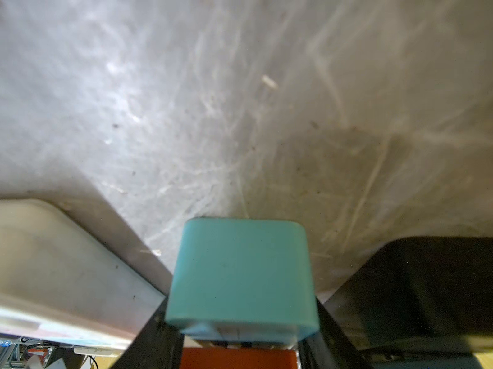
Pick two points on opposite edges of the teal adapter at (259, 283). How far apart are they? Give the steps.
Physical size ~ 4.4 cm
Edges: (172, 280), (313, 286)
Size in the image = sqrt((313 - 172)**2 + (286 - 280)**2) = 141 px
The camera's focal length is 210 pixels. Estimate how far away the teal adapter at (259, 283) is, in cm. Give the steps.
Depth = focal length * physical size / size in the image = 210 * 4.4 / 141 = 6.6 cm
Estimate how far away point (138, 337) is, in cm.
6.4
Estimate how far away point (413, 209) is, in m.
0.063
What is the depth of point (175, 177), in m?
0.059
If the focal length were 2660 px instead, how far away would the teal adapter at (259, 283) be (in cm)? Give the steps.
Depth = focal length * physical size / size in the image = 2660 * 4.4 / 141 = 83.0 cm
